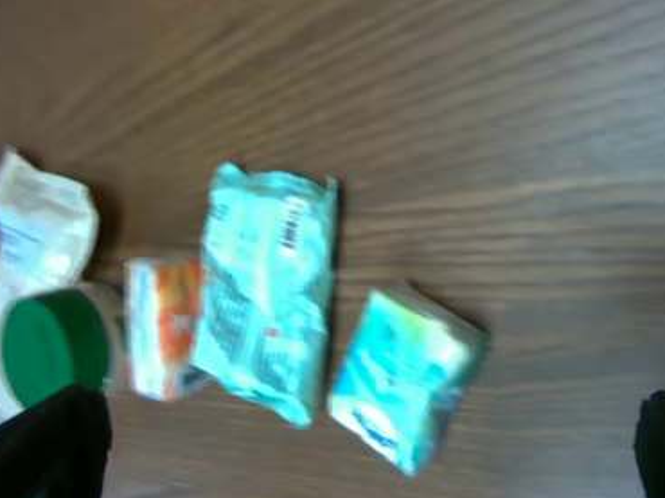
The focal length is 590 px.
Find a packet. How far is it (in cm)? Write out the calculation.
Pixel: (268, 240)
Endpoints: (254, 401), (275, 173)
Apparent span = √((275 - 254)² + (401 - 173)²) = 229 px
Real span ≈ 11.9 cm
Distance = focal length × real span / apparent span = 590 × 11.9 / 229 = 30.7 cm
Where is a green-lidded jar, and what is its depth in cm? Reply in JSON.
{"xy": [60, 344], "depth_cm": 29.6}
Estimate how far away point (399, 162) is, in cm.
28.9
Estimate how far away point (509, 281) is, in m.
0.265
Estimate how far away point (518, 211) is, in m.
0.262
